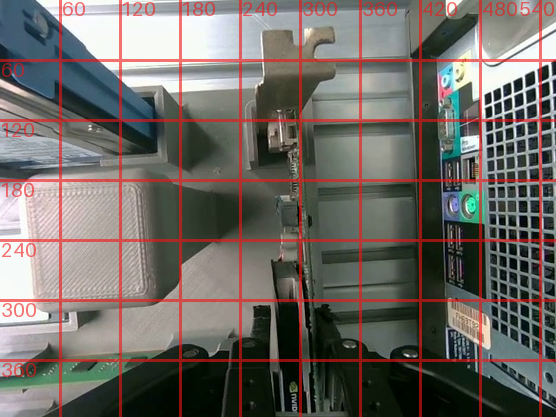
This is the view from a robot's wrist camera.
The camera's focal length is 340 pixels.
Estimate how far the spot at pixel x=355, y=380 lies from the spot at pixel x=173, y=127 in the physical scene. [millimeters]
147mm

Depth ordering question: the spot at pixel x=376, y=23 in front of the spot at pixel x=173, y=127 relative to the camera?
nope

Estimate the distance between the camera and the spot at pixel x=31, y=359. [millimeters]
190mm

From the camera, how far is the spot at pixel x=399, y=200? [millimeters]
216mm

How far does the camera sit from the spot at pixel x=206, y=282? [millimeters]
209mm

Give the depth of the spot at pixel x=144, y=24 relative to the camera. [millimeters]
209mm

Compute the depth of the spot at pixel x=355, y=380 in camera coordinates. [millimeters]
83mm

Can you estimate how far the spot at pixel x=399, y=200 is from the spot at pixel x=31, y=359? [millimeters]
235mm

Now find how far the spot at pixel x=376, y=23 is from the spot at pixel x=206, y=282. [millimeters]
193mm

